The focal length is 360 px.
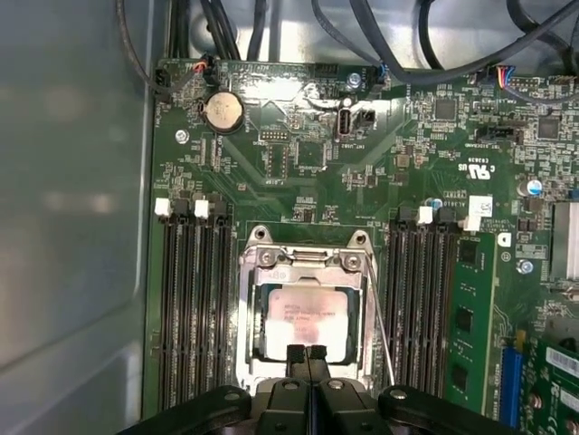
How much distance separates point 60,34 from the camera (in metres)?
0.119

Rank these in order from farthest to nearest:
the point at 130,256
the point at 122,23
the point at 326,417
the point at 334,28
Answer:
the point at 334,28, the point at 130,256, the point at 122,23, the point at 326,417

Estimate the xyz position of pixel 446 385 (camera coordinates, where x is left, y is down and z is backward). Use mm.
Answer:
(-86, 88, -192)

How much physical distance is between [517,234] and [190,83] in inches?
7.92

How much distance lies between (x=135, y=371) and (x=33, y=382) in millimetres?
86

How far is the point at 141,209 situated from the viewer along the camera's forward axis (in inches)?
7.64

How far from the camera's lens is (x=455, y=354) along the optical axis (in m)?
0.186

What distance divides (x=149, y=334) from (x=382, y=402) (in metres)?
0.141

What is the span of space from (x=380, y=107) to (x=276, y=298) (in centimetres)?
12.0

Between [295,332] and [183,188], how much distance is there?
100 mm

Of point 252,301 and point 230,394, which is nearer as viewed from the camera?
point 230,394

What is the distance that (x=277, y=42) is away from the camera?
21.4 cm

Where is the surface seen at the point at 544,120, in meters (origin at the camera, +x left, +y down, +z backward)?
(-0.143, -0.056, -0.197)

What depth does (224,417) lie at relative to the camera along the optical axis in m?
0.097

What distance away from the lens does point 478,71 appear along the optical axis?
195mm

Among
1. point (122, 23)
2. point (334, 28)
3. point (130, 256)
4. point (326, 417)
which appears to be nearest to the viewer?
point (326, 417)

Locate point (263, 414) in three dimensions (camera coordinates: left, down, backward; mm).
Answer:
(6, 50, -93)

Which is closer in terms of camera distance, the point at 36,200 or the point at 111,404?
the point at 36,200

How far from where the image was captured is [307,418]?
0.096 meters

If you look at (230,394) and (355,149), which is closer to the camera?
(230,394)

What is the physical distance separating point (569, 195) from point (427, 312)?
0.103 meters

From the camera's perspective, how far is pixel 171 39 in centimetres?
21.2

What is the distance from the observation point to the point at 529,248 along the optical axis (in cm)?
19.8
